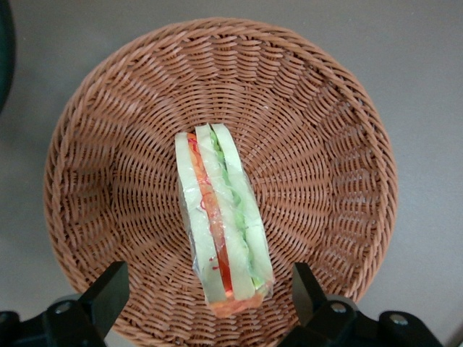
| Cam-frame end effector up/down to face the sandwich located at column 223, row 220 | up |
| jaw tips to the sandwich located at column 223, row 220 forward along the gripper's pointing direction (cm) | 3 |
